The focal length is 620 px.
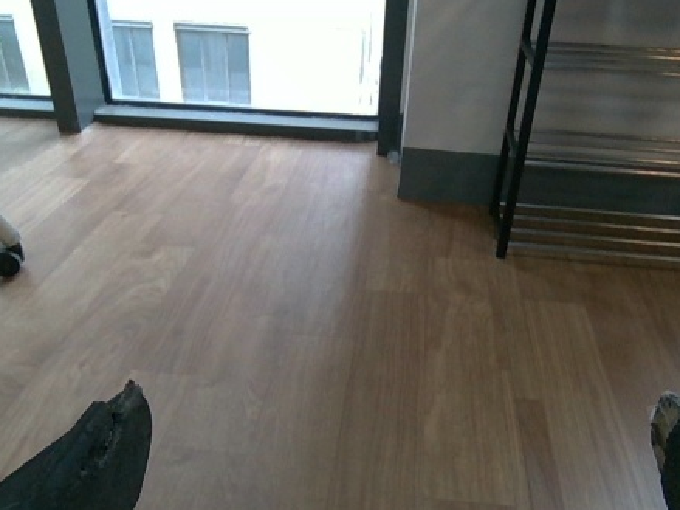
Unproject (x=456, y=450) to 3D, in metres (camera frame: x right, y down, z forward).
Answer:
(0.142, 0.239, 0.748)

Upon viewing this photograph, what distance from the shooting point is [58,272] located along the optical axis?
1.08 m

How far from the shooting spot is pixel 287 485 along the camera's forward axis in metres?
0.71

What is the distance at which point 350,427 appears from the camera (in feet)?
2.57

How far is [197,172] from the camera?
1.46 meters

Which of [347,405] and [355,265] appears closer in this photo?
[347,405]

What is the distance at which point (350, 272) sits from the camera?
109.3 centimetres

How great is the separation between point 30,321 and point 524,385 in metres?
0.75

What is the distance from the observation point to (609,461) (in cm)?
73.2

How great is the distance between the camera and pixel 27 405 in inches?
31.81

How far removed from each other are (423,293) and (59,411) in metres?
0.58

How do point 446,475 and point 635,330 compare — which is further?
point 635,330

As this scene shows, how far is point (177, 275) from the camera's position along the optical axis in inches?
42.40

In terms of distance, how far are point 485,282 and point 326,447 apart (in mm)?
453

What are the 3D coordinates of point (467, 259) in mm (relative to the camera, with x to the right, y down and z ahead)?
(232, 9, 1132)

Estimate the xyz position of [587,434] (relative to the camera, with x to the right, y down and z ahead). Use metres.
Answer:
(0.313, 0.227, 0.770)

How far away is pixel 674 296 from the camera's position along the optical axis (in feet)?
3.38

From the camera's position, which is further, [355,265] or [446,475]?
[355,265]

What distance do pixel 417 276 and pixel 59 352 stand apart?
0.59 meters

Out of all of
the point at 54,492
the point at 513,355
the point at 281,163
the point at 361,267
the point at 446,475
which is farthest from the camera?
the point at 281,163

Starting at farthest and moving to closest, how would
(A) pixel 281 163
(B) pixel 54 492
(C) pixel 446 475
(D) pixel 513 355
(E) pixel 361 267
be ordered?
(A) pixel 281 163
(E) pixel 361 267
(D) pixel 513 355
(C) pixel 446 475
(B) pixel 54 492

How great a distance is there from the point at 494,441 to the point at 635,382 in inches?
9.56

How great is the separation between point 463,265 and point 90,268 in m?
0.67
